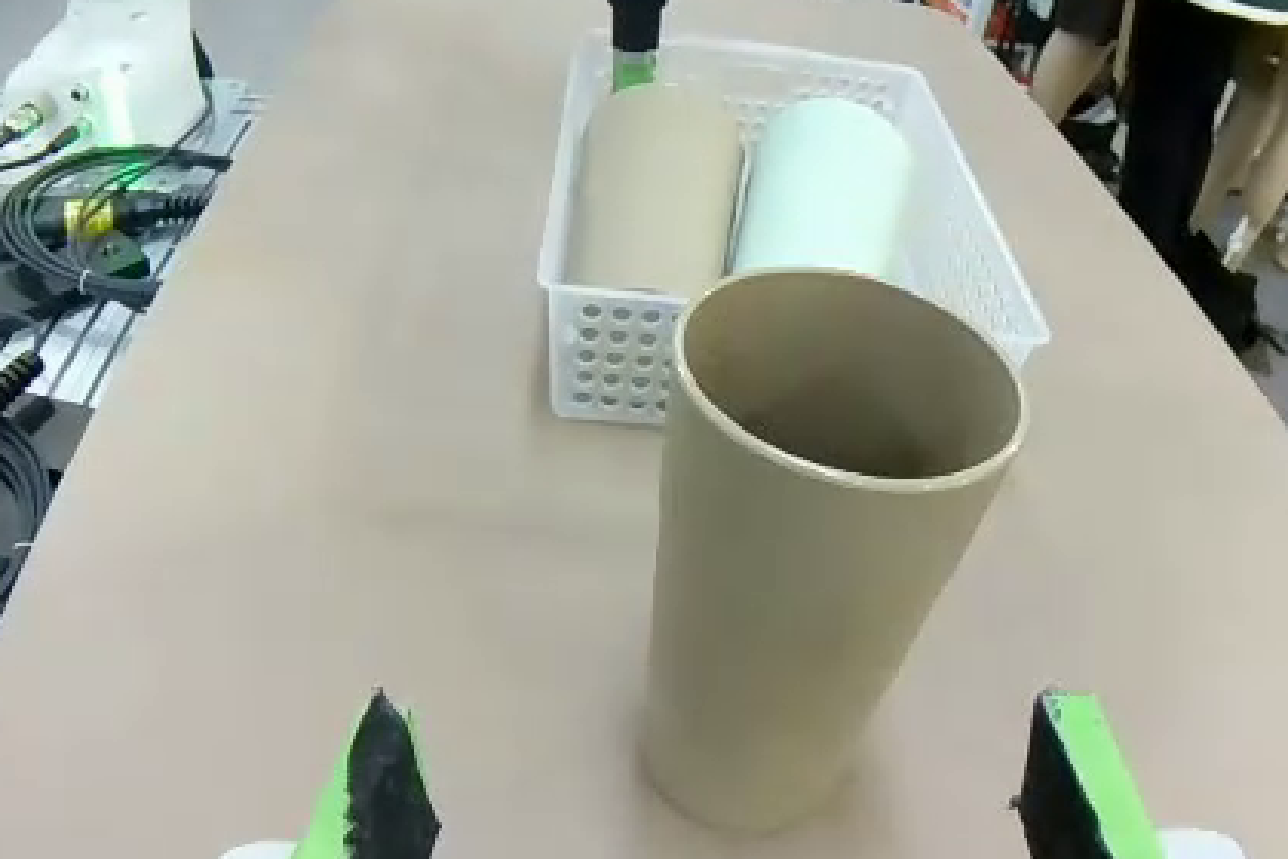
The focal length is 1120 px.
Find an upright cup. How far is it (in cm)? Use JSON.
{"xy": [832, 547], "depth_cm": 24.2}
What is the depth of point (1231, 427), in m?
0.55
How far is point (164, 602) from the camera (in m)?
0.36
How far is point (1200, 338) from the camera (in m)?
0.62
